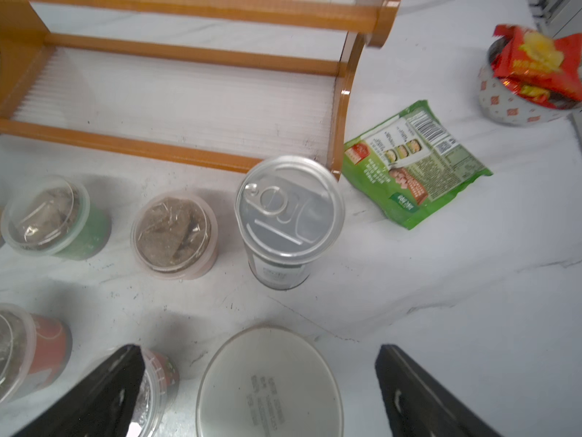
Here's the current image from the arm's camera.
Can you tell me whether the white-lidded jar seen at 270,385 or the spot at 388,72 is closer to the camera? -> the white-lidded jar seen at 270,385
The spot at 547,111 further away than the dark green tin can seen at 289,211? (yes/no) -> yes
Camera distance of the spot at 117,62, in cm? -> about 37.4 cm
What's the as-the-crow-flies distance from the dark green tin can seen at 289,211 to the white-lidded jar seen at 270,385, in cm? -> about 9.6 cm
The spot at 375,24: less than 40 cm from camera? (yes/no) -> yes
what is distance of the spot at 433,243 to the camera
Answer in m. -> about 0.294 m
